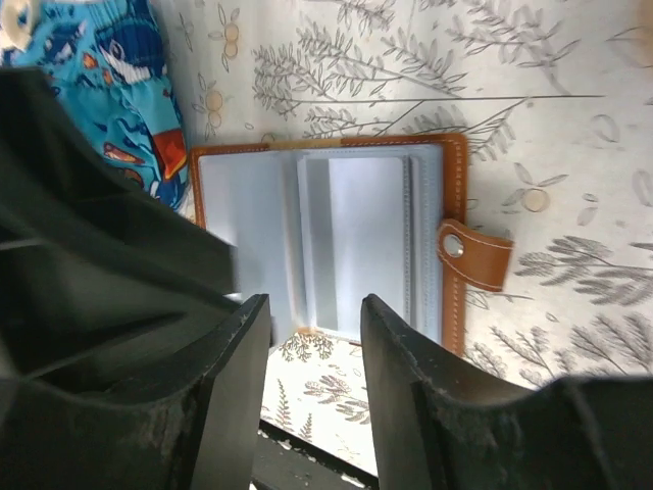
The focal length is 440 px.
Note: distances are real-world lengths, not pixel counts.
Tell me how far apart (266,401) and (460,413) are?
255 millimetres

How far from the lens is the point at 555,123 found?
16.5 cm

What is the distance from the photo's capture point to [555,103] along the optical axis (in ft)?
0.535

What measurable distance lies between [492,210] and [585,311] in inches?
2.09

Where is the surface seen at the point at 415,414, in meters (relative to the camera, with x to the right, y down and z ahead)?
(0.013, 0.025, 0.065)

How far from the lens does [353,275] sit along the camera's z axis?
8.30 inches

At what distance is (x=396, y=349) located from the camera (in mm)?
94

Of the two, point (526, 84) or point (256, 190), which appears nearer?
point (526, 84)

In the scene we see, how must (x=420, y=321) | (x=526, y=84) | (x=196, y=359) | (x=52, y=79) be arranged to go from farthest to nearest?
(x=52, y=79), (x=420, y=321), (x=526, y=84), (x=196, y=359)

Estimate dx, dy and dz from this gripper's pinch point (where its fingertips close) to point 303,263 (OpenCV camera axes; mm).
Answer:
(-8, -10, 77)

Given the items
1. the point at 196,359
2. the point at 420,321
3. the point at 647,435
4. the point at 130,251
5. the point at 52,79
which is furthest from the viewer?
the point at 52,79

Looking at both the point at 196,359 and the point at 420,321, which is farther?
the point at 420,321

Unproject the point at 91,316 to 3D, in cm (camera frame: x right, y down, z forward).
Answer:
(-7.3, 2.2, 13.5)

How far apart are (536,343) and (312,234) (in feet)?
0.365

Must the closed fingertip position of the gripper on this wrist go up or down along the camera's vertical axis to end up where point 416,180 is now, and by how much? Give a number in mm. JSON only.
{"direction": "up", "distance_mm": 47}

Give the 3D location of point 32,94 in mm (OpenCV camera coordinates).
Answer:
(-102, -52, 150)

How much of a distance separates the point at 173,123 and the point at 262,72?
2.31 inches

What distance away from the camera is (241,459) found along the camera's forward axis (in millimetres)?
94

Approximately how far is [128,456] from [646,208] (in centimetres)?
17.7

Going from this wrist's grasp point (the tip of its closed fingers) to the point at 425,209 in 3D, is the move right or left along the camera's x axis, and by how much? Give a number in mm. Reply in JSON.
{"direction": "right", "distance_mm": 46}

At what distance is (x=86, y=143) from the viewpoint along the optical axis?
167 mm

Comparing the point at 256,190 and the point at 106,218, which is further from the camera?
the point at 256,190

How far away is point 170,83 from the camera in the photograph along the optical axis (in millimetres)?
259

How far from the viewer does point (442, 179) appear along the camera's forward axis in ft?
0.610

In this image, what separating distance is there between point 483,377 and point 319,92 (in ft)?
0.546

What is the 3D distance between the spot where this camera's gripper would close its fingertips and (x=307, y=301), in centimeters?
8.2

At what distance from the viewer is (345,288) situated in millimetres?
215
